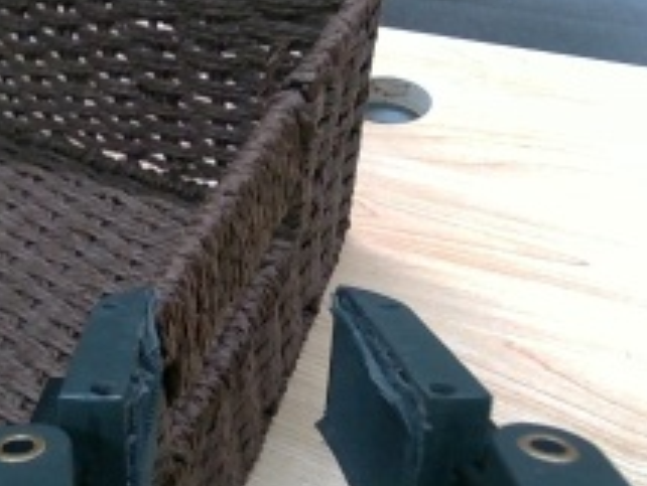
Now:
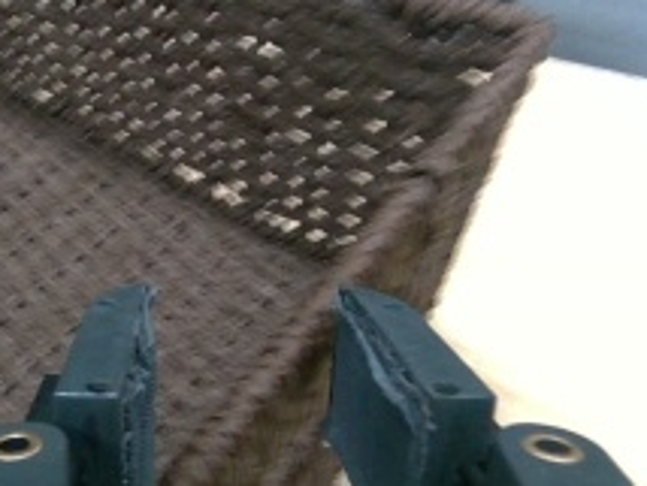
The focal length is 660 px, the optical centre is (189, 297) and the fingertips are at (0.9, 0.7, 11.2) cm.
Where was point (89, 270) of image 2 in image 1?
[36, 254]
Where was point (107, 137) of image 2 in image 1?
[30, 137]
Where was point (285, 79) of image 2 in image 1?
[179, 53]
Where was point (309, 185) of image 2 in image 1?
[218, 144]
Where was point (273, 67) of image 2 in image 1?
[167, 44]
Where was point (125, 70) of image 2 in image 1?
[37, 72]
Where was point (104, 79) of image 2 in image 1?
[19, 84]
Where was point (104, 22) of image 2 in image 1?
[10, 30]
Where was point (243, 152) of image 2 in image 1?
[155, 126]
